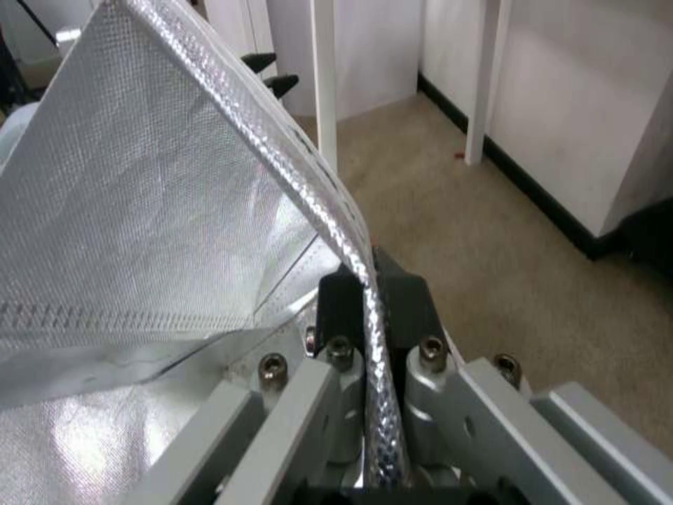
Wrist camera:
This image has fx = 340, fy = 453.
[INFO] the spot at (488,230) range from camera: 40.2 inches
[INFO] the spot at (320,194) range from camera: 4.4 inches
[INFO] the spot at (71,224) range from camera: 7.5 inches
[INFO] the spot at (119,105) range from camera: 7.2 inches
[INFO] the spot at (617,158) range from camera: 31.3 inches
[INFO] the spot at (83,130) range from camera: 7.0 inches
